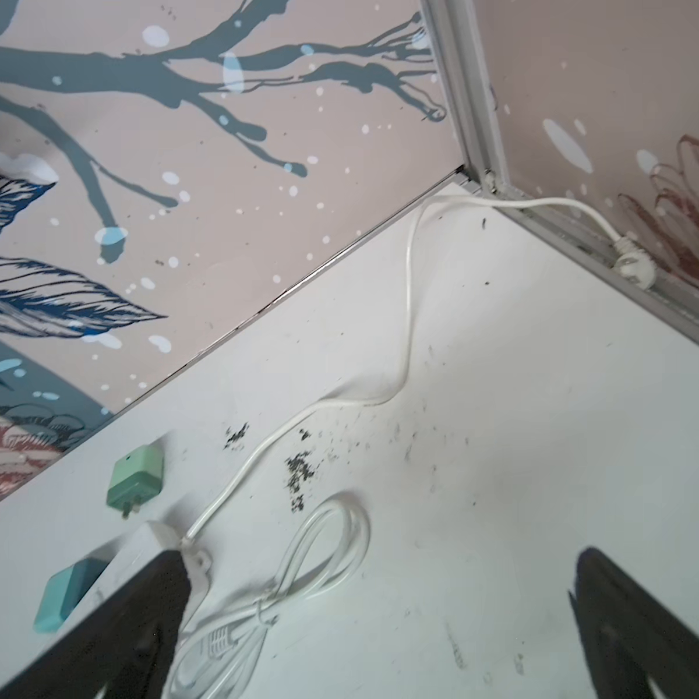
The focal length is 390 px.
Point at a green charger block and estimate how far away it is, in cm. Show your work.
Position in the image: (139, 469)
Edges: (120, 459), (150, 498)
Size in the image = sqrt((150 - 120)**2 + (498 - 459)**2) = 49 px
Actual size ~ 4.9 cm
Depth = focal length * actual size / size in the image = 390 * 4.9 / 49 = 39.0 cm
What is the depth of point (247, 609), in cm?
27.1
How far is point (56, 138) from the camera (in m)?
0.36
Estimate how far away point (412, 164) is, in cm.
48.7
